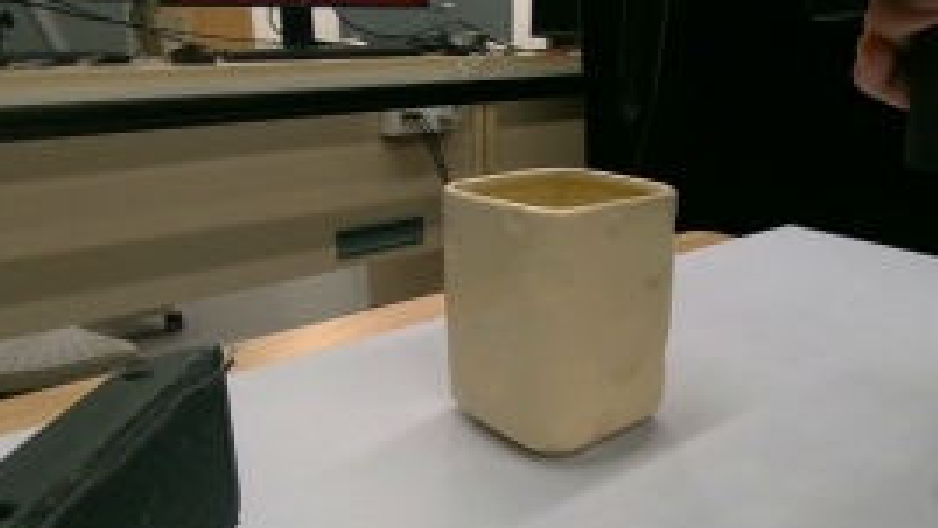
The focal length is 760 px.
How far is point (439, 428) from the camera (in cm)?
35.2
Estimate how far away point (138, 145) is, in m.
1.296
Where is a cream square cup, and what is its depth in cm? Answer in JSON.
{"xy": [558, 232], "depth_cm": 28.3}
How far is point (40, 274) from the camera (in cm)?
126.7
